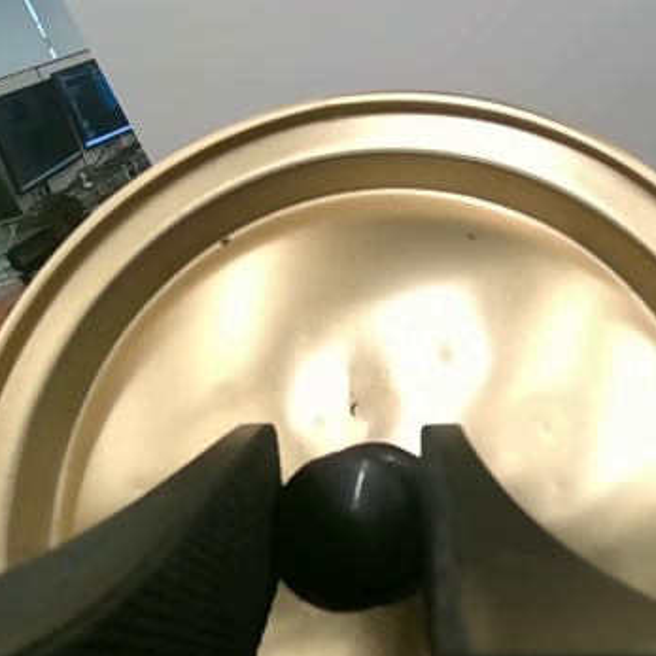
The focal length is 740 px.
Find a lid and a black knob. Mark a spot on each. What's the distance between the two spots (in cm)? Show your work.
Lid: pixel (343, 271), depth ≈ 14.8 cm
Black knob: pixel (346, 515), depth ≈ 11.5 cm
Difference in the image plane ≈ 3.8 cm
Depth difference = 14.8 - 11.5 = 3.3 cm
Distance = √(difference in the image plane² + depth difference²) = √(3.8² + 3.3²) = 5.0 cm
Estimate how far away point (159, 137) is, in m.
0.652
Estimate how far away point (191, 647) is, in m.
0.084
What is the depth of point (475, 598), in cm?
6.3
